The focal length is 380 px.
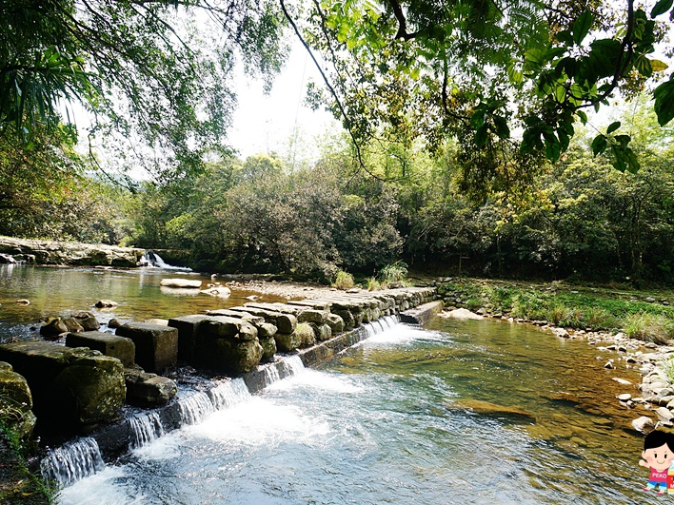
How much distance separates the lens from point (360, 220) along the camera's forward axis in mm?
19201

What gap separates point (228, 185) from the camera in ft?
97.9

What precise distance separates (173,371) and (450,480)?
3127mm

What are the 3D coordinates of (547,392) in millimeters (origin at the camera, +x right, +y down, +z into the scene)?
(3090, 2057, 5723)

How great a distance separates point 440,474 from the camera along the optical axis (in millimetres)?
3308

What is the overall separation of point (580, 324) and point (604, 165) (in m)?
8.60

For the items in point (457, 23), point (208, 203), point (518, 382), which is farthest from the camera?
point (208, 203)

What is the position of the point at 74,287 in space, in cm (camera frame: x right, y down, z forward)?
(-839, 113, 1197)

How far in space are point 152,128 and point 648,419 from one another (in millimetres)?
8602

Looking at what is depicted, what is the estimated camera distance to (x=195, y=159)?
7.34m

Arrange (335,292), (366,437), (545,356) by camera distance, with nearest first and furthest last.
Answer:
(366,437), (545,356), (335,292)

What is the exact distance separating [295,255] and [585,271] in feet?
47.4

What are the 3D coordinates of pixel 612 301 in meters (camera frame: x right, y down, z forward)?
(9.52, 1.68, 13.56)

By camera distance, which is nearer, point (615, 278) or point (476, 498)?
point (476, 498)

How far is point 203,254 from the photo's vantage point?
86.2 feet

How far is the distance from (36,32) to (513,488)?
18.8 ft

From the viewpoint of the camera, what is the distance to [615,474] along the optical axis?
3524 millimetres

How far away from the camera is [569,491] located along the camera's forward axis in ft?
10.5

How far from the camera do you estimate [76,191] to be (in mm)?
7598

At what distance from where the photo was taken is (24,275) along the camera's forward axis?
563 inches

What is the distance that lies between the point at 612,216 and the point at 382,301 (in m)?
14.7

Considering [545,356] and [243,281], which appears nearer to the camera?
[545,356]

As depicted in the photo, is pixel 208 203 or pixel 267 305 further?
pixel 208 203
